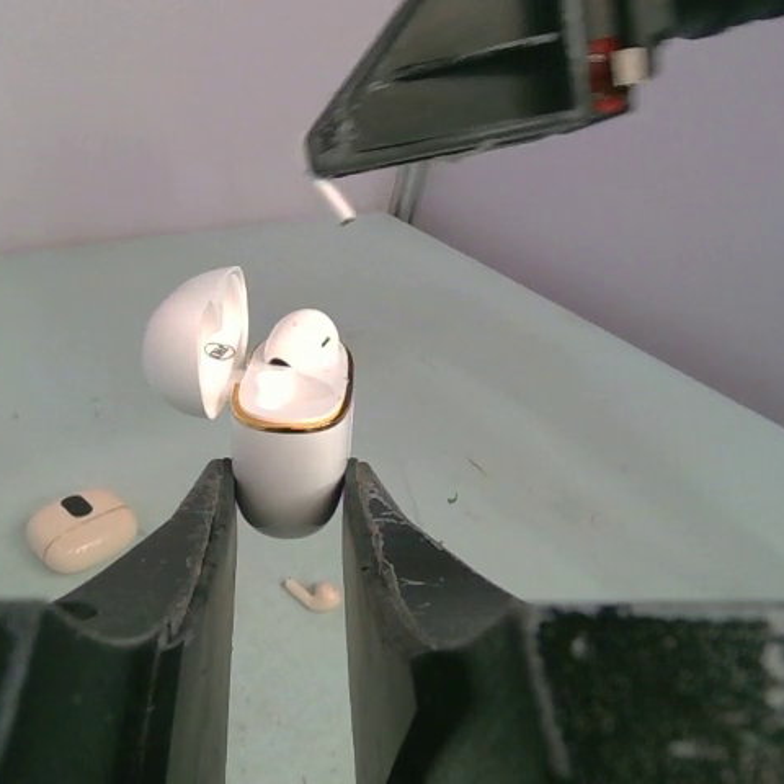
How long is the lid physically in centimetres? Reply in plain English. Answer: Looks like 2.7 cm.
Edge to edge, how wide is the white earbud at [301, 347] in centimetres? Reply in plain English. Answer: Around 1.4 cm, I'd say.
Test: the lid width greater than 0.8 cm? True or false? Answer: True.
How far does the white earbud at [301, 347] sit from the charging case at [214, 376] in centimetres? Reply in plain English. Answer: ~1.7 cm
